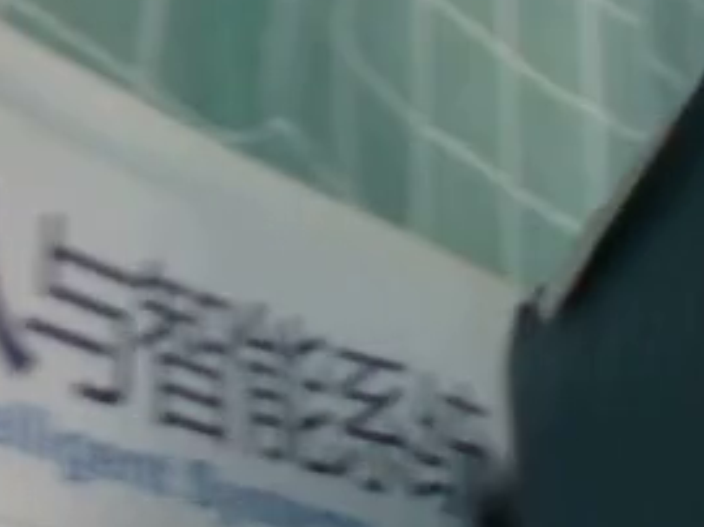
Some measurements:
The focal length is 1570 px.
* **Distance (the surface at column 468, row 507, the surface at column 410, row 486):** 1.5 centimetres
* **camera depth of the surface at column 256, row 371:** 26.2 centimetres
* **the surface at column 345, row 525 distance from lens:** 26.5 centimetres
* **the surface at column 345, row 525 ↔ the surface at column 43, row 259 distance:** 7.0 centimetres
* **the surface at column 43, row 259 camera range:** 23.6 centimetres
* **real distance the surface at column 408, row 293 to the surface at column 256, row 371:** 4.7 centimetres
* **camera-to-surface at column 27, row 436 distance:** 22.3 centimetres
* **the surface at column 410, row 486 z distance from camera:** 28.0 centimetres
